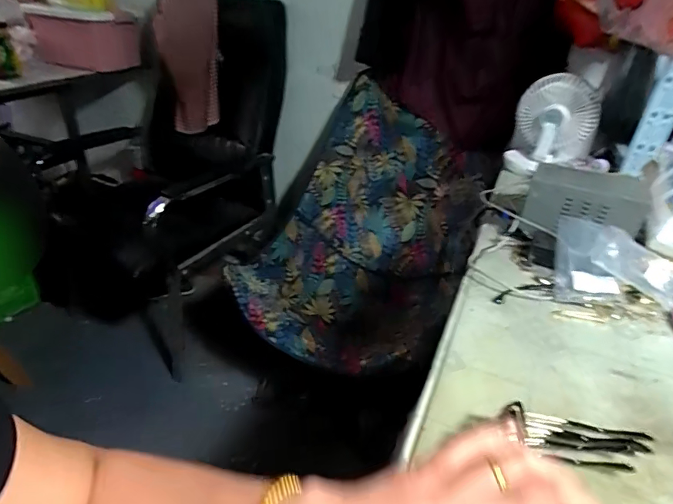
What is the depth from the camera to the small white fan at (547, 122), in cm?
92.6
